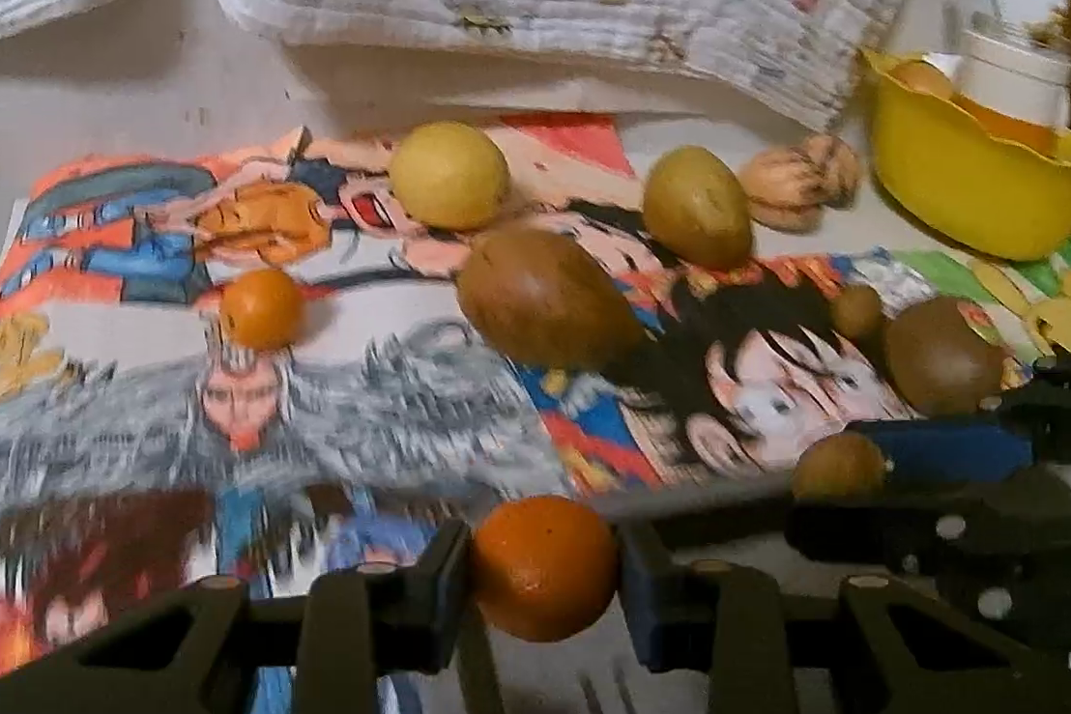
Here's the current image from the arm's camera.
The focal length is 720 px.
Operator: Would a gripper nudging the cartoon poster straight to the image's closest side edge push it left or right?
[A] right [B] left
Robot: [B] left
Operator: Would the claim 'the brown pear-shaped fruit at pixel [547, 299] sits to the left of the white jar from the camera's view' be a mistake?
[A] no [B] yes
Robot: [A] no
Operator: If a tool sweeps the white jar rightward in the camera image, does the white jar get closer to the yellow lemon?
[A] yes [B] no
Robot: [B] no
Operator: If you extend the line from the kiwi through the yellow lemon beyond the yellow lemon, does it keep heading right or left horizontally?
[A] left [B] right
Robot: [A] left
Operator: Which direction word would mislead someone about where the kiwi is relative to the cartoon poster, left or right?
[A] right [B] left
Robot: [B] left
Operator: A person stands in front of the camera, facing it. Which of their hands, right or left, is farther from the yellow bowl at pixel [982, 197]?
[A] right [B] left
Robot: [A] right
